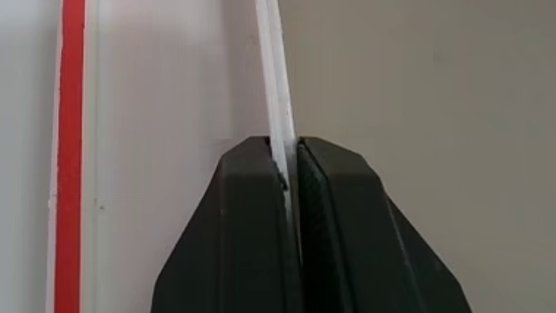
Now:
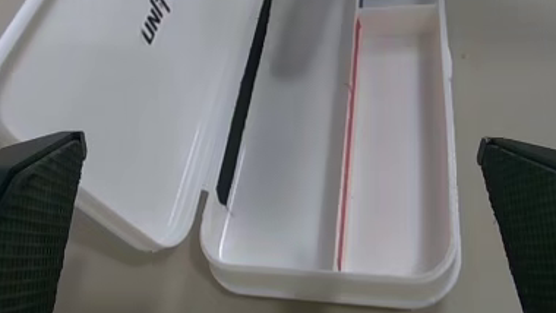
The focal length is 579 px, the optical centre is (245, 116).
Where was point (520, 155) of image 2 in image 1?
on the gripper
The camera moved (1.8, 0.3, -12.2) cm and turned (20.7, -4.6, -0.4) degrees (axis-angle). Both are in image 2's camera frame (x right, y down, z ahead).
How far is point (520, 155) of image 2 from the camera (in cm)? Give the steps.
Match in image 1: it moves with the camera, so can't triangulate
Depth ≈ 9.1 cm
